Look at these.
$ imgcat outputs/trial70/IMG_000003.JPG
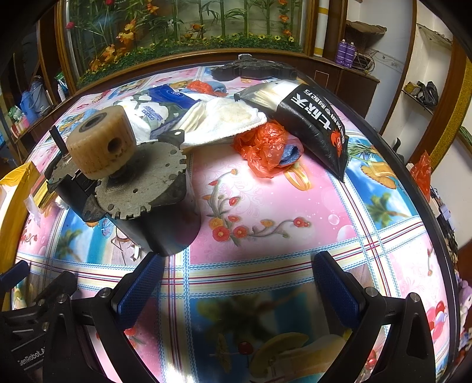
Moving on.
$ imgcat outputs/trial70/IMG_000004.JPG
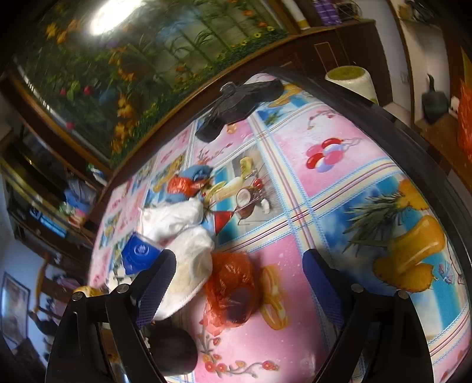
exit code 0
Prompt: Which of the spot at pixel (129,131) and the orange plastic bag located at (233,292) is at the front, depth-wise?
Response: the orange plastic bag located at (233,292)

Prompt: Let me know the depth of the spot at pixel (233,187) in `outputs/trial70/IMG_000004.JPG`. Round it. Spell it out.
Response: twenty-two centimetres

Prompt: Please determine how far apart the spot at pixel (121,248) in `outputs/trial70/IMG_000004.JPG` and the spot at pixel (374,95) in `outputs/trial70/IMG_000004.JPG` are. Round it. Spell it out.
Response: one hundred twenty centimetres

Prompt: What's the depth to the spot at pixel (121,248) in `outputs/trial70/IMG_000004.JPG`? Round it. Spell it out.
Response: thirty-three centimetres

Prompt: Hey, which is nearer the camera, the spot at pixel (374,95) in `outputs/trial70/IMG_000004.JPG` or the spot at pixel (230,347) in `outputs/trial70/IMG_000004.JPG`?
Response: the spot at pixel (230,347) in `outputs/trial70/IMG_000004.JPG`

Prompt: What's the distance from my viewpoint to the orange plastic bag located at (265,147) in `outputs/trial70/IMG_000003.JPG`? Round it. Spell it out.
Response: fourteen centimetres

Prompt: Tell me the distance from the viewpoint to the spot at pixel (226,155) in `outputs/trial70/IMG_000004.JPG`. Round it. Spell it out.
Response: twenty-seven centimetres

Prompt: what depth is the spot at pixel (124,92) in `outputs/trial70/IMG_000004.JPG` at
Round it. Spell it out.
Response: eighty-nine centimetres

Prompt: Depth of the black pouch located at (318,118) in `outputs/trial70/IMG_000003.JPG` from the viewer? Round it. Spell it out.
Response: fourteen centimetres

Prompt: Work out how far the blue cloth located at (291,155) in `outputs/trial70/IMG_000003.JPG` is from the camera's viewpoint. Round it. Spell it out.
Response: fourteen centimetres

